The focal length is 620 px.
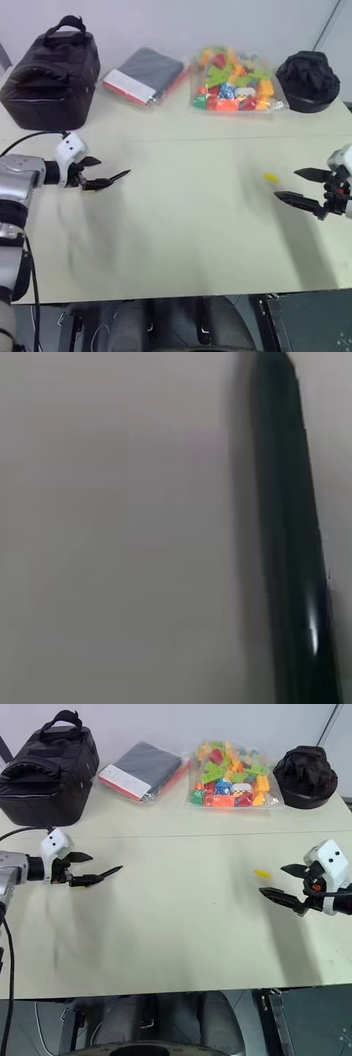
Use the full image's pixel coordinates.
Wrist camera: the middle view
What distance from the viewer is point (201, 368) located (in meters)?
0.136

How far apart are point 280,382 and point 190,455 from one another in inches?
0.96

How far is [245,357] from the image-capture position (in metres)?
0.138

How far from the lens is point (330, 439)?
0.130 meters

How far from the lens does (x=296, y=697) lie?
0.106m

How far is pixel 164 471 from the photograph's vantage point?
4.95 inches

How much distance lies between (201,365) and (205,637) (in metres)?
0.061

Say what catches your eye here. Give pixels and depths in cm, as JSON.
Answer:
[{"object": "marker", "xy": [298, 615], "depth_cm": 11.1}]

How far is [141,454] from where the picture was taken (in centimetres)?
12.7

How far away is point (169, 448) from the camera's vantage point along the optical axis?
12.8 centimetres

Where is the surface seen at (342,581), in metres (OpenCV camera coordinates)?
(0.031, 0.010, 0.118)

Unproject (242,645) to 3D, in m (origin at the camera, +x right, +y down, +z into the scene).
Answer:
(0.012, 0.021, 0.112)

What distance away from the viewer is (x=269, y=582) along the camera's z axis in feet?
0.382

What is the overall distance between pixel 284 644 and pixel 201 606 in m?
0.016
